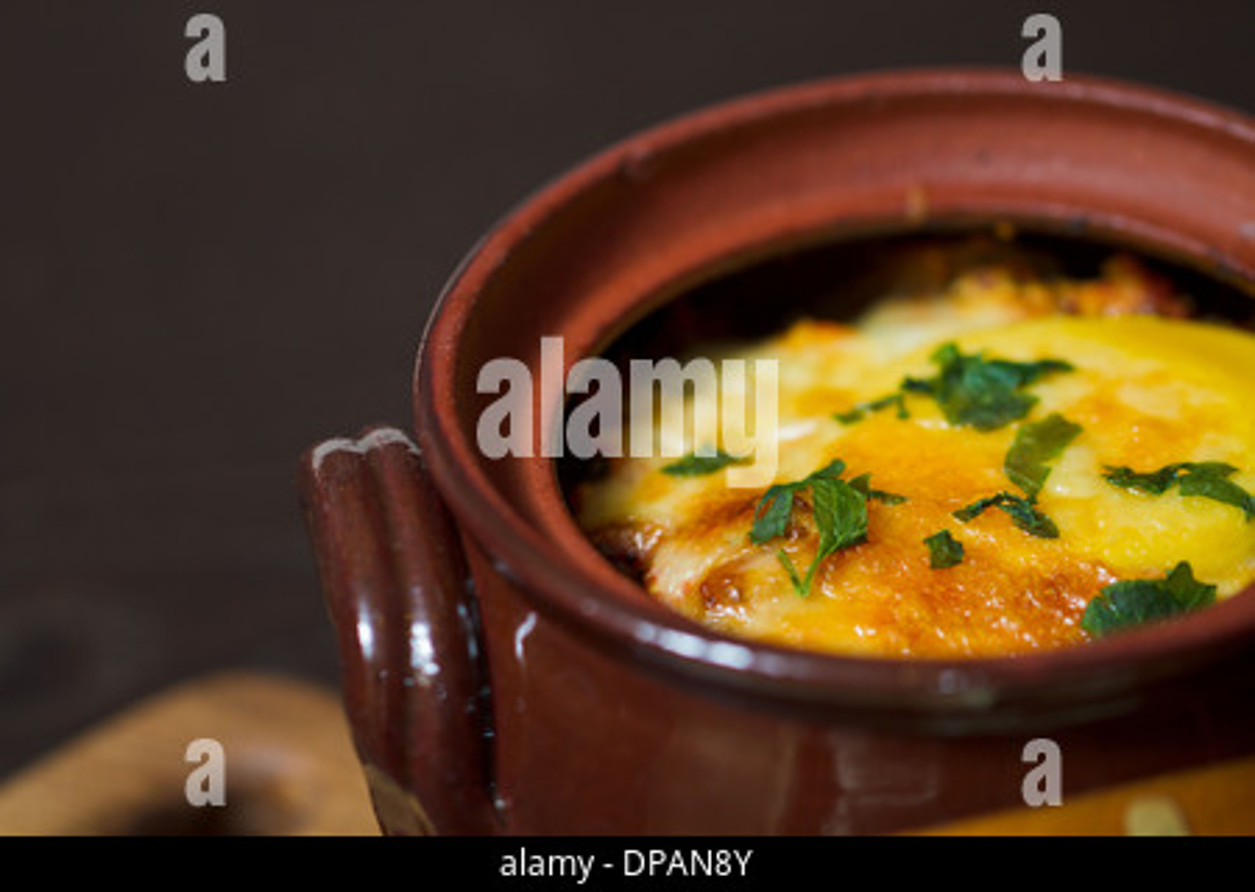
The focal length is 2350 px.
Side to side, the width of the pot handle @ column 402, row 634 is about 1.5 cm.
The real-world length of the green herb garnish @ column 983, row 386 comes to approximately 2.0 cm.
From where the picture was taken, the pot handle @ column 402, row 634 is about 24.2 cm away.
